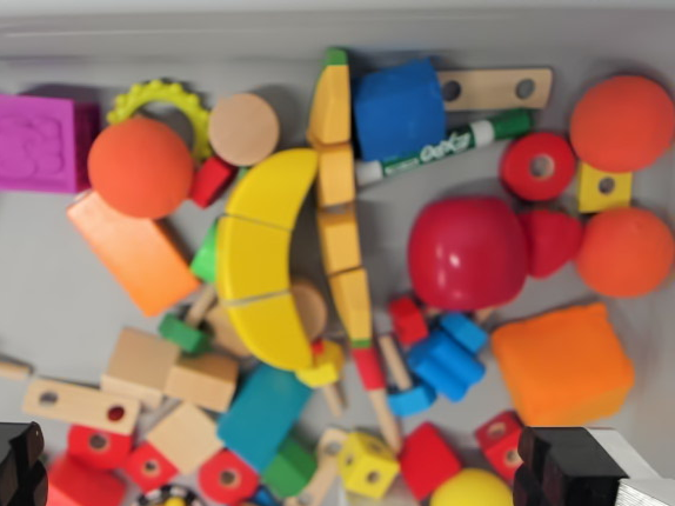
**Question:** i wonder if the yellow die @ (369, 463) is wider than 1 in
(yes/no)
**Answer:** yes

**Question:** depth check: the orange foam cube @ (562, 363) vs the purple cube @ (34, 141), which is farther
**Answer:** orange foam cube

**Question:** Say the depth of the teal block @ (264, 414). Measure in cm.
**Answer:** 42.0

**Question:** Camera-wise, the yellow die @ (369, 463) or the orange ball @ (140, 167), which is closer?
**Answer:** orange ball

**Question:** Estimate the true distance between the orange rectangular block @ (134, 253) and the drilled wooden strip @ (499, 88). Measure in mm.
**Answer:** 269

